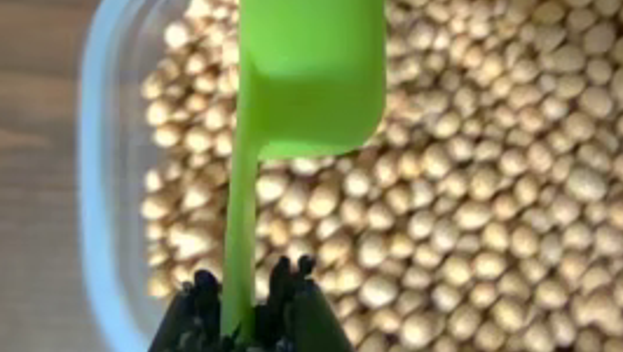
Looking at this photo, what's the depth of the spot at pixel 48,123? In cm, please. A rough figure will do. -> 25 centimeters
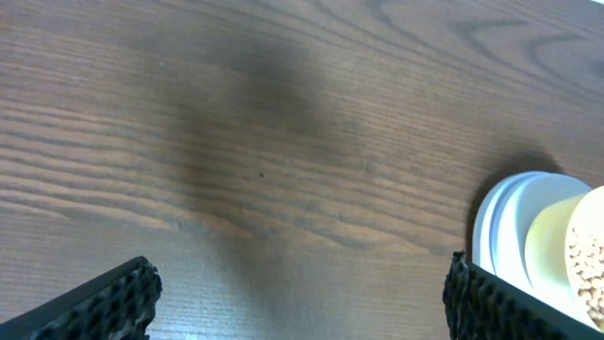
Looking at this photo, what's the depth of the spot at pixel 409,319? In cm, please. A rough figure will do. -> 26 centimeters
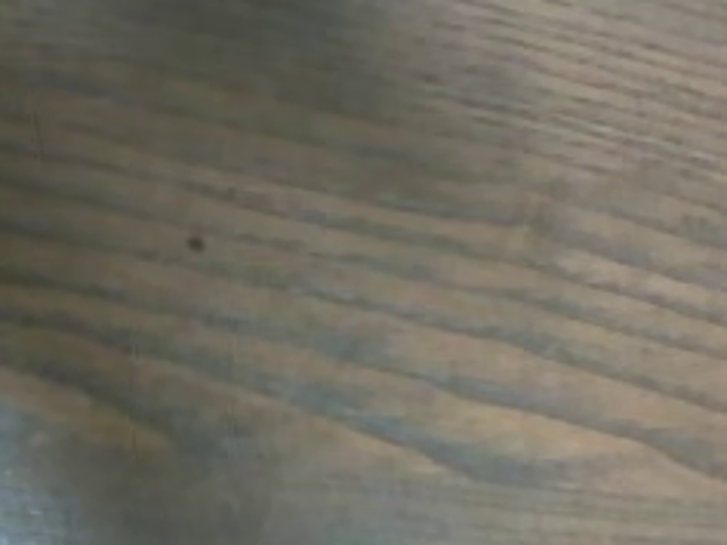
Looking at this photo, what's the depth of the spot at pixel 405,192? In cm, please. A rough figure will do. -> 28 centimeters
